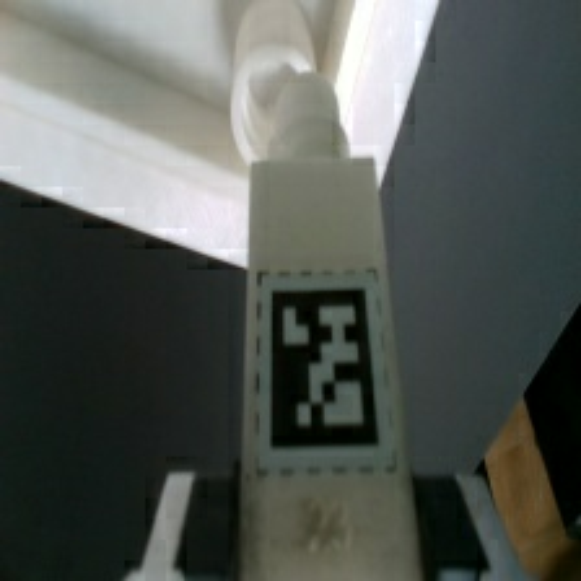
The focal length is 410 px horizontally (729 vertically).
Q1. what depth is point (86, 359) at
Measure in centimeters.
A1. 22.7cm, roughly.

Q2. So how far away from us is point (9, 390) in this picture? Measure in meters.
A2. The depth is 0.235m.

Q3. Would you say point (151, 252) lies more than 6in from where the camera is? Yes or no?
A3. yes

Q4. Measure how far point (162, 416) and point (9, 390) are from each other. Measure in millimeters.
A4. It's about 85mm.

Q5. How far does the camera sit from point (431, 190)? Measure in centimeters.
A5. Close to 19.9cm.

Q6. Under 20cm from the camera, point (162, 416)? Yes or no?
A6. no

